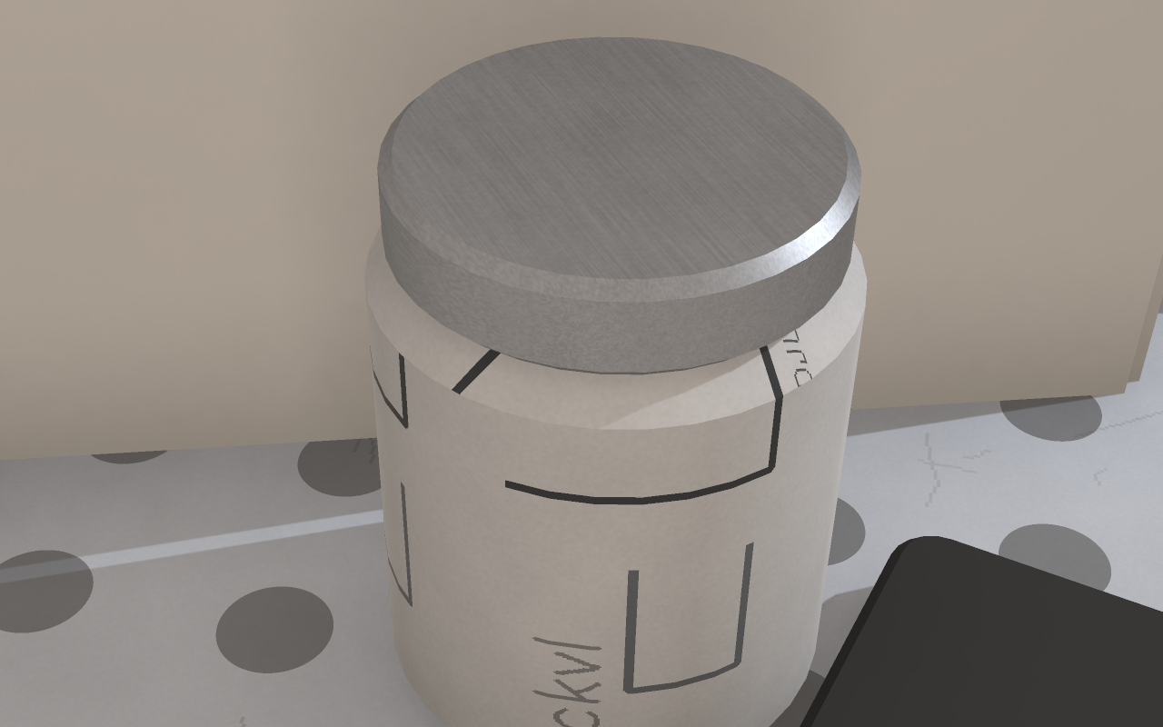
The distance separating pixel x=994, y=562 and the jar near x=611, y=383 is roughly 4 inches.
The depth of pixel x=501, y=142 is 9 inches.
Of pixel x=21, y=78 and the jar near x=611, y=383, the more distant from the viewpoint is pixel x=21, y=78.
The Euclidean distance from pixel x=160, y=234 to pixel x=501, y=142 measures 4 inches.
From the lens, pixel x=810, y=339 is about 9 inches away.
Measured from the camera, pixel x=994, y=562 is 12 inches away.
